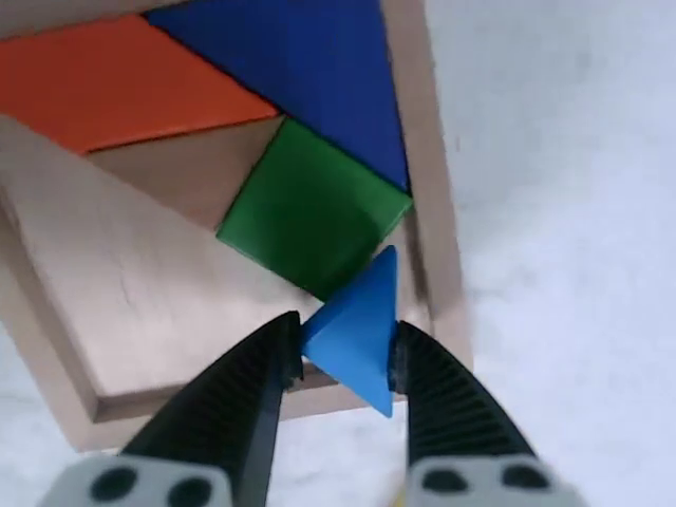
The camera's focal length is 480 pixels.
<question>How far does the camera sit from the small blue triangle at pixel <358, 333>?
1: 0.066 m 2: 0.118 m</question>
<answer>2</answer>
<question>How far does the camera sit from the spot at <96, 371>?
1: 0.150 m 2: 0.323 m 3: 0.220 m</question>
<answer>1</answer>
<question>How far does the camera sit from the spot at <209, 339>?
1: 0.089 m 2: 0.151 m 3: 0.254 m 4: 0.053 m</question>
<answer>2</answer>
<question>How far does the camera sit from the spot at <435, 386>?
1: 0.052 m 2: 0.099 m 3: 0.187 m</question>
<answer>2</answer>
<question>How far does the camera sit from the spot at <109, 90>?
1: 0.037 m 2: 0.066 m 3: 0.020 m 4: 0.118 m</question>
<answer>4</answer>
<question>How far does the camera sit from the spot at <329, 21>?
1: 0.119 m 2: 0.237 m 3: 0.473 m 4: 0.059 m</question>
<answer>1</answer>
